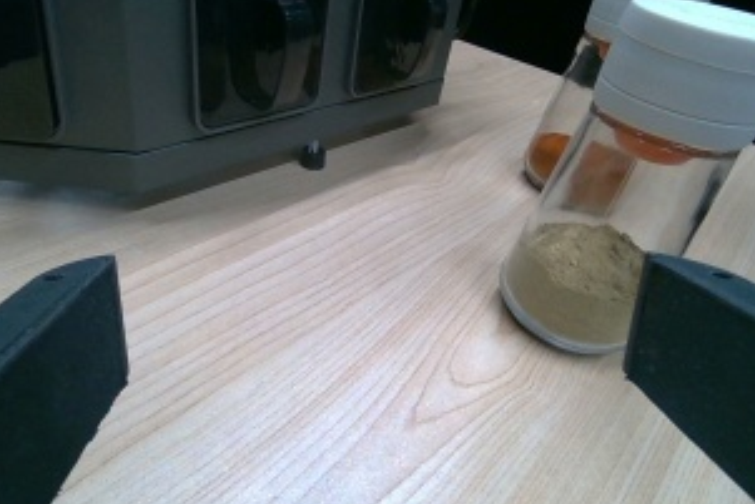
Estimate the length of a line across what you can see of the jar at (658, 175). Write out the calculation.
Actual size: about 5.1 cm
Opposite edges: (582, 126), (706, 206)
Size in pixels = sqrt((706 - 582)^2 + (206 - 126)^2) = 148 px
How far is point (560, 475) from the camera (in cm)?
18.1
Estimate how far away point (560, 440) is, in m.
0.193
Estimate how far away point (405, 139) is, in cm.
39.5
